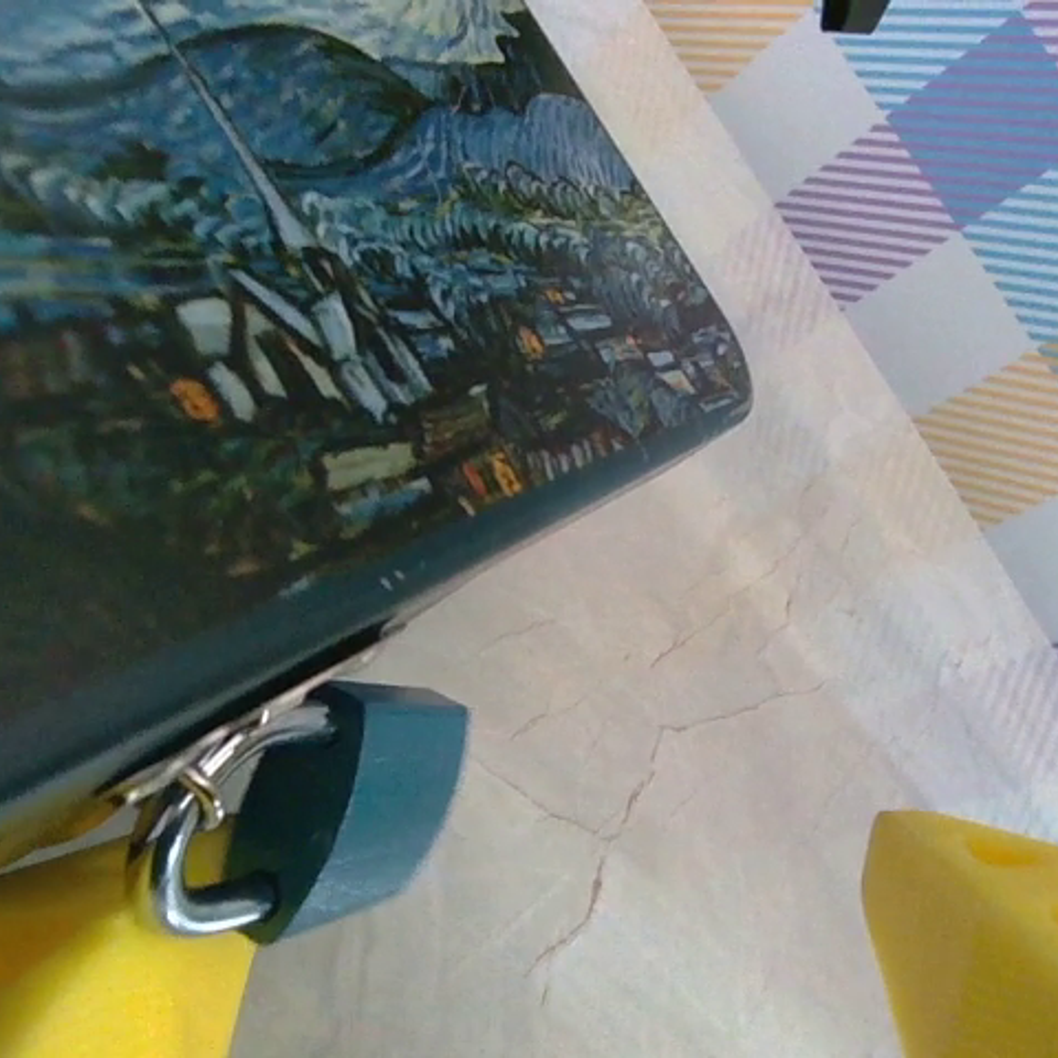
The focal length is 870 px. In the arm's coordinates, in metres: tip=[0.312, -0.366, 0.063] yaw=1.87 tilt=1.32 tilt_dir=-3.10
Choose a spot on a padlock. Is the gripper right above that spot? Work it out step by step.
Padlock: pixel (342, 805)
Going straight down, the gripper lands at: (329, 956)
Gap right in the picture ≈ -0.025 m
Gap up in the picture ≈ -0.001 m
Picture right, in the arm's axes = (cos(yaw), sin(yaw)) = (cos(1.87), sin(1.87)) = (-0.295, 0.956)
Picture up, in the arm's axes = (-sin(yaw), cos(yaw)) = (-0.956, -0.295)
Move = gap right · picture right + gap up · picture up = -0.025 · (-0.295, 0.956) + (-0.001) · (-0.956, -0.295) = (0.008, -0.024) m
Goal = tip + move = (0.312, -0.366) + (0.008, -0.024) = (0.320, -0.390) m
Length of the move = √(0.008² + (-0.024)²) = 0.025 m
Lined up (within 0.02 m)? 0.025 ≥ 0.02, so no
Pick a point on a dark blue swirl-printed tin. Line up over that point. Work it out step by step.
Dark blue swirl-printed tin: pixel (195, 289)
Going straight down, the gripper lands at: (329, 956)
Gap right in the picture ≈ -0.059 m
Gap up in the picture ≈ 0.018 m
Picture right, in the arm's axes = (cos(yaw), sin(yaw)) = (cos(1.87), sin(1.87)) = (-0.295, 0.956)
Picture up, in the arm's axes = (-sin(yaw), cos(yaw)) = (-0.956, -0.295)
Move = gap right · picture right + gap up · picture up = -0.059 · (-0.295, 0.956) + 0.018 · (-0.956, -0.295) = (0.000, -0.062) m
Goal = tip + move = (0.312, -0.366) + (0.000, -0.062) = (0.312, -0.428) m
Length of the move = √(0.000² + (-0.062)²) = 0.062 m
Lined up already (within 0.02 m)? 0.062 ≥ 0.02, so no
